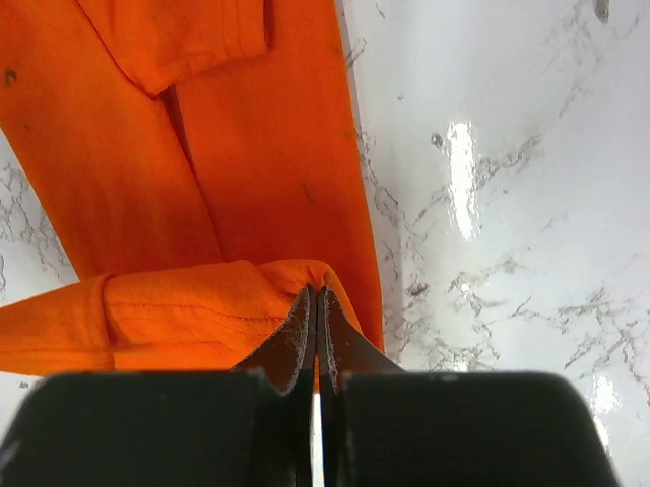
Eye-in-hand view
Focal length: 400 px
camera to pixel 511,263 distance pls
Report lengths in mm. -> 209
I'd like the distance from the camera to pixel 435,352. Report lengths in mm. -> 240
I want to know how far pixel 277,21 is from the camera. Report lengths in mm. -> 175
